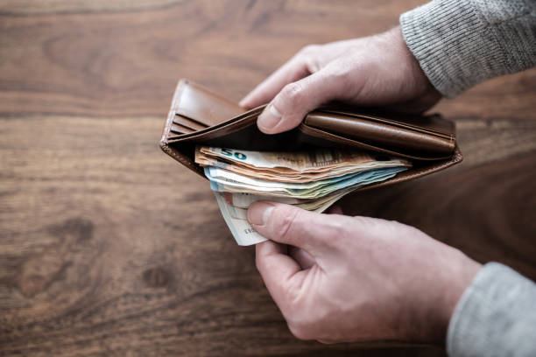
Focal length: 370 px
est. length of the brown leather wallet	18.2 centimeters
est. length of the banknote at (293, 164)	13.5 centimeters
